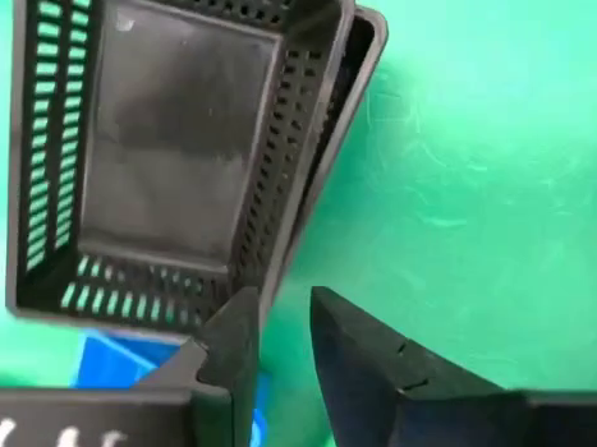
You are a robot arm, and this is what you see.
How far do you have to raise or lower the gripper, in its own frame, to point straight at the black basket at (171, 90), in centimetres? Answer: Shift 5.0 centimetres up.
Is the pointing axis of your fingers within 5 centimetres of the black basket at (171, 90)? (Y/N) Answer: N
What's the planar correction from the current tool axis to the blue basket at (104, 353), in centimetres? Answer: Move the gripper 9.7 centimetres to the left and 10.2 centimetres down.
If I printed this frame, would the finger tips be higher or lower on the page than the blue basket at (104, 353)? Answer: The finger tips are higher in the frame.
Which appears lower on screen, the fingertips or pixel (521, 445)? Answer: Pixel (521, 445) is lower in the image.
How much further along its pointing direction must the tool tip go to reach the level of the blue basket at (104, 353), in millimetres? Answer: 115 millimetres forward.
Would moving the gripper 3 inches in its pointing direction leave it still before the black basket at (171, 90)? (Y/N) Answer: Y
